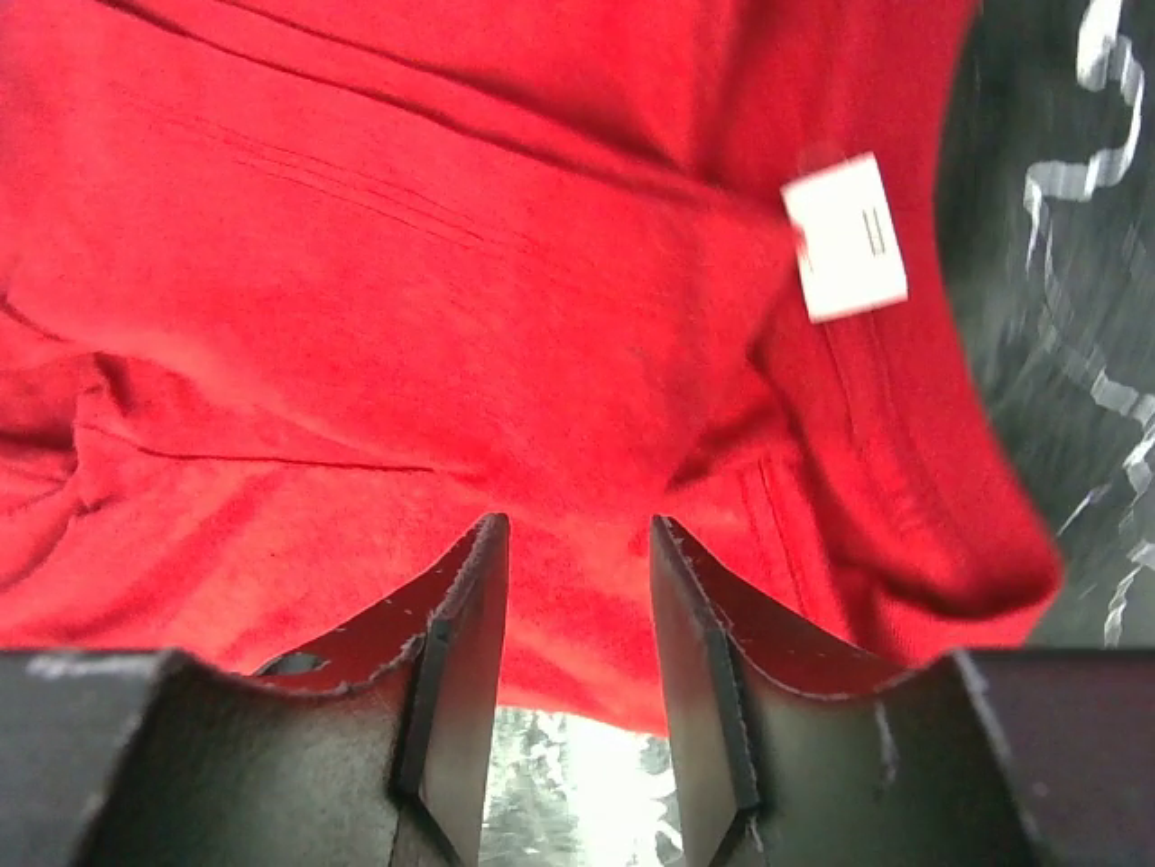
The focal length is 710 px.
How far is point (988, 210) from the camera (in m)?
0.14
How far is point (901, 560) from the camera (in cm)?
16.8
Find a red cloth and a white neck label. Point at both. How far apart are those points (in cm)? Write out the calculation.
Red cloth: pixel (367, 275), depth: about 17.9 cm
White neck label: pixel (852, 270), depth: about 14.3 cm
Difference across the image: about 11.0 cm
Depth difference = 17.9 - 14.3 = 3.6 cm
Straight-line distance = sqrt(difference across the image^2 + depth difference^2) = sqrt(11.0^2 + 3.6^2) = 11.6 cm
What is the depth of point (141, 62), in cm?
17.4
